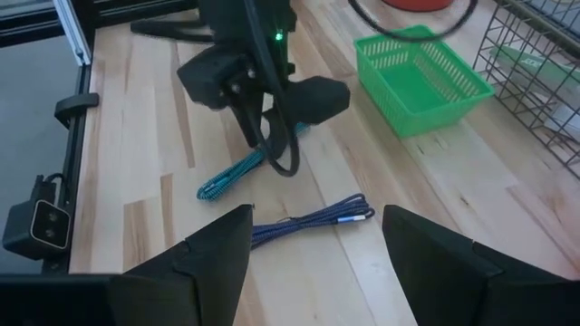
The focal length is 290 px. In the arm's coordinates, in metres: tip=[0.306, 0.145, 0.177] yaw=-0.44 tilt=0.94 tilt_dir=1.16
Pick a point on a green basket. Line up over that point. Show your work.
Green basket: pixel (426, 89)
Spot straight below the gripper: (309, 299)
Offset right in the image ≈ 0.176 m
Offset up in the image ≈ 0.276 m
Image right, in the arm's axes = (cos(yaw), sin(yaw)) = (cos(-0.44), sin(-0.44)) = (0.905, -0.426)
Image up, in the arm's axes = (-sin(yaw), cos(yaw)) = (0.426, 0.905)
Move = offset right × image right + offset up × image up = 0.176 × (0.905, -0.426) + 0.276 × (0.426, 0.905) = (0.277, 0.175) m
Target = tip + move = (0.306, 0.145) + (0.277, 0.175) = (0.583, 0.320) m
Distance to move = √(0.277² + 0.175²) = 0.328 m
Already lined up (within 0.02 m)? 0.328 ≥ 0.02, so no
